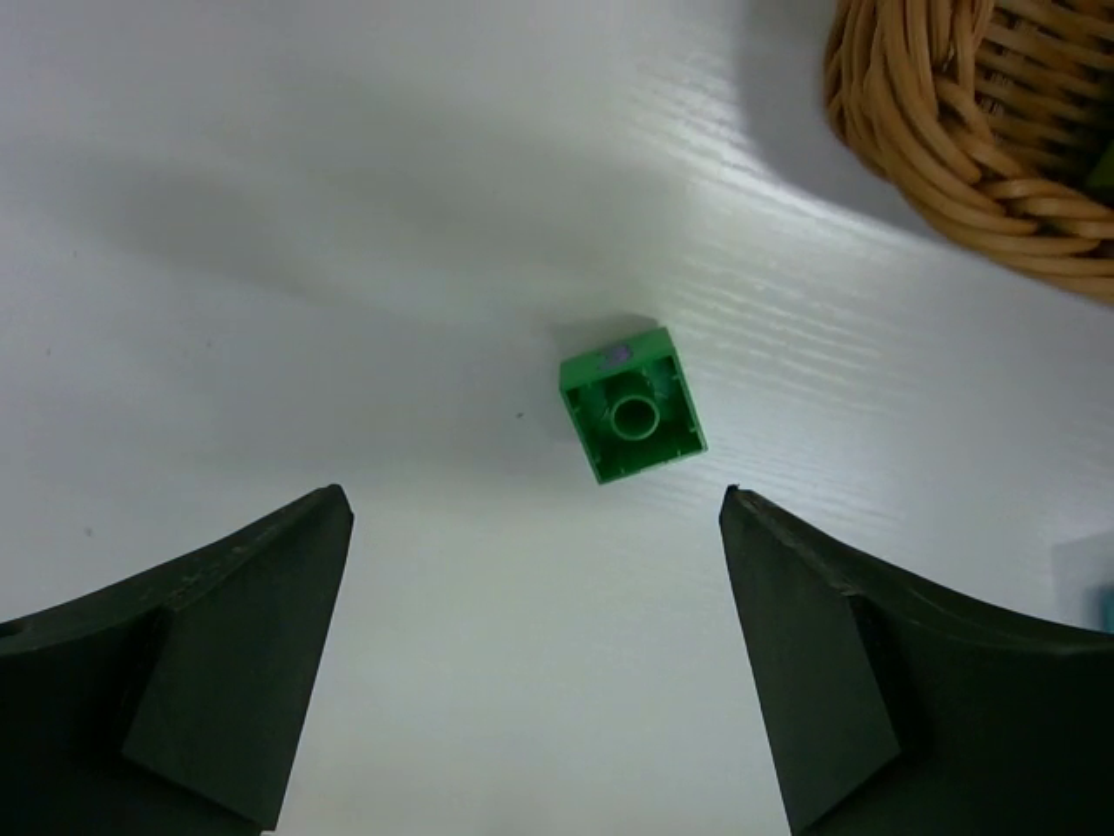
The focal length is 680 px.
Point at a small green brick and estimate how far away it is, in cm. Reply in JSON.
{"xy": [624, 391], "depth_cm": 18.0}
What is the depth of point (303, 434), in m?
0.205
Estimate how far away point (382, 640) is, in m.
0.240
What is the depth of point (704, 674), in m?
0.245
